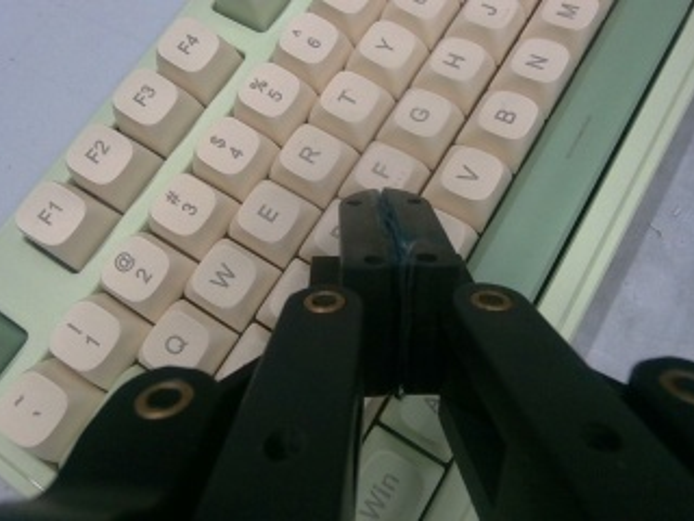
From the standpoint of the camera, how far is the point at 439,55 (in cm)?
12.5

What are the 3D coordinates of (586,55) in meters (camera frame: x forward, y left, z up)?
(0.128, -0.066, 0.056)

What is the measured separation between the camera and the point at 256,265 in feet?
0.372

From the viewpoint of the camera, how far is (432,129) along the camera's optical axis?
0.119 meters

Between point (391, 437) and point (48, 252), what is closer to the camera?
point (391, 437)

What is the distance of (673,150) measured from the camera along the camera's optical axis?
0.139 metres

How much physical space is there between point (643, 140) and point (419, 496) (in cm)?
10.3

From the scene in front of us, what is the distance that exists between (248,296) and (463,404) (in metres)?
0.056

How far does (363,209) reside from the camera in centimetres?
10.0

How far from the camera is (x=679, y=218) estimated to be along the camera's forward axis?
5.21 inches

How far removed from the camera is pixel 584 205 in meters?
0.115

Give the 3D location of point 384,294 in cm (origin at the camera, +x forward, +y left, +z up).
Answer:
(8.3, -0.7, -0.6)

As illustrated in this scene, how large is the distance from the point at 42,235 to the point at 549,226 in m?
0.122

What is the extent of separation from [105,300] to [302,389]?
0.249ft

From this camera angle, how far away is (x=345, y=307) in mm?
76

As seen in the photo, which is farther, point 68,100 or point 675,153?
point 68,100

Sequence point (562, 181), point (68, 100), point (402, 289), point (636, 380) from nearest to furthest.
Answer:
point (636, 380)
point (402, 289)
point (562, 181)
point (68, 100)

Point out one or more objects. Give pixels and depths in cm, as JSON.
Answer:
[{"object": "cream keys", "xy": [270, 213], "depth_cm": 11.6}]
